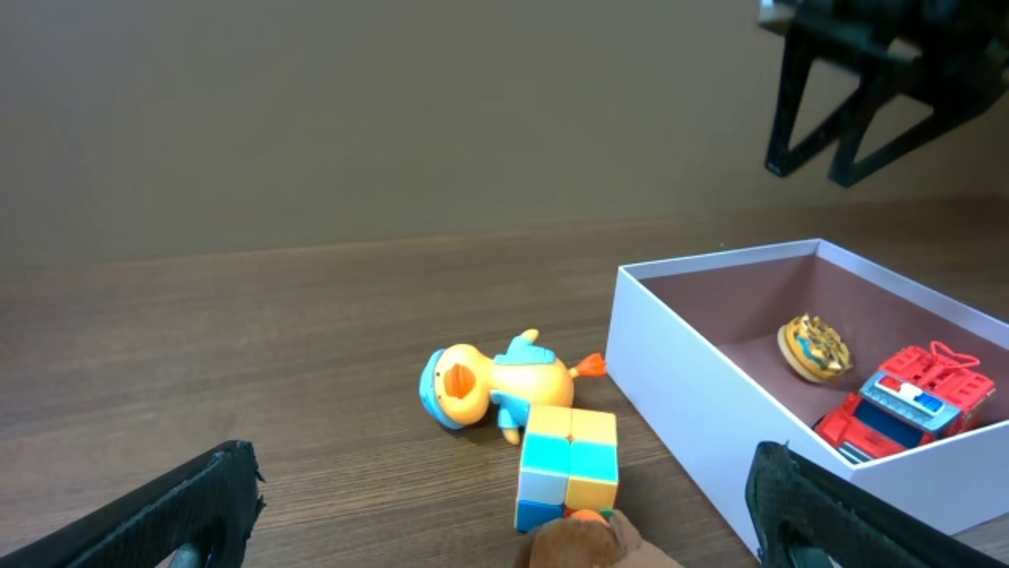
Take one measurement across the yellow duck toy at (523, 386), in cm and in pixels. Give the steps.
True size ~ 12.1 cm
Endpoints: (425, 406), (604, 370)
Size in the image = sqrt((604 - 425)**2 + (406 - 370)**2) = 183 px
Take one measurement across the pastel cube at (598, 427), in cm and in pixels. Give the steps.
True size ~ 2.4 cm
Endpoints: (571, 424), (615, 429)
Size in the image = sqrt((615 - 571)**2 + (429 - 424)**2) = 44 px
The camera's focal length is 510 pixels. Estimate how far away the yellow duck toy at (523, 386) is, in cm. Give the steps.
Depth = focal length * true size / size in the image = 510 * 12.1 / 183 = 33.7 cm
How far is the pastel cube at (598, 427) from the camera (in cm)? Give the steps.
Depth = focal length * true size / size in the image = 510 * 2.4 / 44 = 27.8 cm
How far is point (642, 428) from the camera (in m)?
0.348
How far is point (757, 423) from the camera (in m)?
0.251
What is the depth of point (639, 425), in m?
0.352
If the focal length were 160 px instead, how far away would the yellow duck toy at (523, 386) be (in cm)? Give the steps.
Depth = focal length * true size / size in the image = 160 * 12.1 / 183 = 10.6 cm
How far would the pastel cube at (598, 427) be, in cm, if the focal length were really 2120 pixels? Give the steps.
Depth = focal length * true size / size in the image = 2120 * 2.4 / 44 = 115.6 cm
